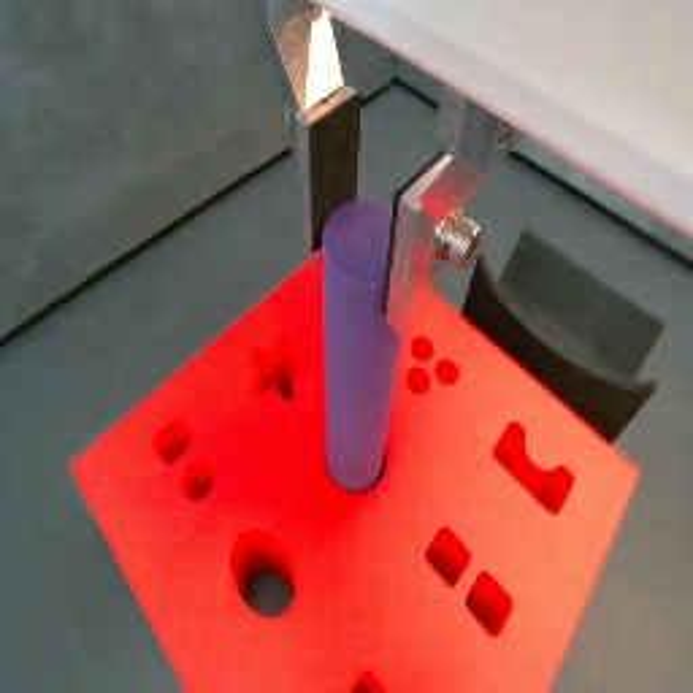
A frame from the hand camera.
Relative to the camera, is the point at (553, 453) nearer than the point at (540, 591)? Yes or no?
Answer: no
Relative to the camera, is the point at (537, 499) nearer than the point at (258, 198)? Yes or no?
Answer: yes
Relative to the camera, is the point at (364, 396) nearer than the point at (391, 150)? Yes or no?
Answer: yes
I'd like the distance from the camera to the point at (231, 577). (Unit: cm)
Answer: around 20.3 centimeters
